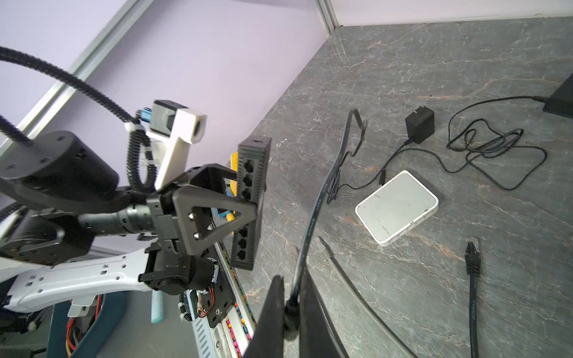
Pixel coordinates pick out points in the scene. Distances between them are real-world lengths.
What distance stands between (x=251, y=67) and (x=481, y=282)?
2.244ft

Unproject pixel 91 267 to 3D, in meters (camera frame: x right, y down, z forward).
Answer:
(-0.356, 0.161, 0.360)

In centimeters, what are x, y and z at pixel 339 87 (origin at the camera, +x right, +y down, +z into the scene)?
(13.3, -21.2, 53.7)

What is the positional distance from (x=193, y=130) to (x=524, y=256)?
1.296 feet

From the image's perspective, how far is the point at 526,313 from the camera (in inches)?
8.41

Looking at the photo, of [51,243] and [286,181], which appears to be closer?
[51,243]

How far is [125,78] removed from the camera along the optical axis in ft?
1.586

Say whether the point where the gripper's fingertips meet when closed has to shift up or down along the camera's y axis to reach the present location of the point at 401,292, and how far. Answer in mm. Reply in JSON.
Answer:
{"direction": "down", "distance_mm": 104}

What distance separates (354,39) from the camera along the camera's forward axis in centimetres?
59.9

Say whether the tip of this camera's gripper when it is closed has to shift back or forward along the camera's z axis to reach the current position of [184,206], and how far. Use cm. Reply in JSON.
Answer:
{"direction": "forward", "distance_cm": 10.0}

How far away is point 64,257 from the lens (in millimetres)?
229

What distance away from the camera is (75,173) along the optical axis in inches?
7.22

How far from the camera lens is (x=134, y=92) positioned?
0.503 m

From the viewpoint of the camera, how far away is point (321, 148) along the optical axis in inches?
18.70

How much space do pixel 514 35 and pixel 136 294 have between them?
3.448 ft

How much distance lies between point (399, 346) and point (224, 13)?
73.8 cm

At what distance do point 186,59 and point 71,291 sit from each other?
1.696 feet

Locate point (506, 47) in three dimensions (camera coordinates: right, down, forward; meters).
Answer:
(0.378, -0.203, 0.349)

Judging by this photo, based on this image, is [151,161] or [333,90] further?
[333,90]

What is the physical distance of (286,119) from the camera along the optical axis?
60.1 cm

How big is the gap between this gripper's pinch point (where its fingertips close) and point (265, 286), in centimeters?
33.9

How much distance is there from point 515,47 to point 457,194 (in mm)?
274

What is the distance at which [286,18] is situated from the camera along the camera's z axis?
24.86 inches

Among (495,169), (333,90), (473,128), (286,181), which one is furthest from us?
(333,90)

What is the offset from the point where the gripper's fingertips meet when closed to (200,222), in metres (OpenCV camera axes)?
(-0.091, -0.002, 0.115)

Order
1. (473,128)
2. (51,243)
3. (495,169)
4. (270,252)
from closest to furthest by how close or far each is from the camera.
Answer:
(51,243) → (495,169) → (473,128) → (270,252)

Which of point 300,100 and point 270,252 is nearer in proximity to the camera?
point 270,252
